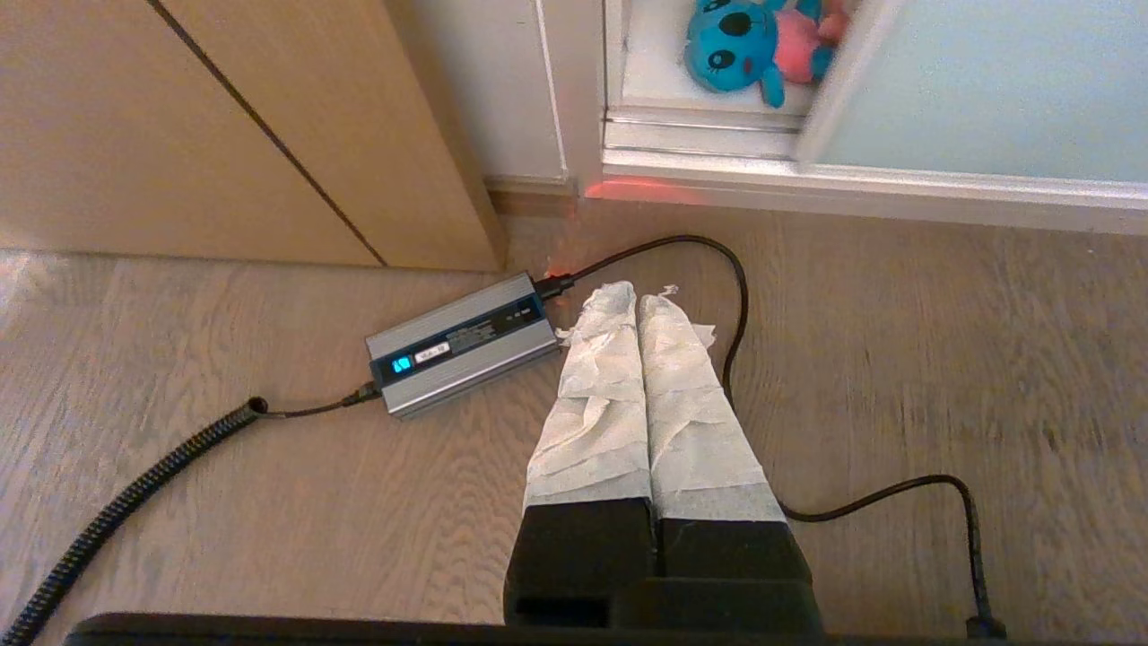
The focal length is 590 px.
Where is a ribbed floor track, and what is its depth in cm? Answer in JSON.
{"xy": [700, 134], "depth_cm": 77.7}
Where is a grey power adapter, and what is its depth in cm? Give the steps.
Pixel: (462, 342)
Edge pixels: (373, 382), (544, 309)
Size in the image = sqrt((544 - 373)^2 + (382 - 309)^2) = 186 px
Physical size: about 22.5 cm
Distance from the camera = focal length * physical size / size in the image = 590 * 22.5 / 186 = 71.4 cm
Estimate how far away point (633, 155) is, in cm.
77.5
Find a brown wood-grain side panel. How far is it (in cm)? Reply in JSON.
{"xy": [179, 134], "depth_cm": 53.6}
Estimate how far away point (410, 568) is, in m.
0.69
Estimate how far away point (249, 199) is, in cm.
64.3
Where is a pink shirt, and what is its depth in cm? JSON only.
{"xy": [795, 48], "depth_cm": 72.5}
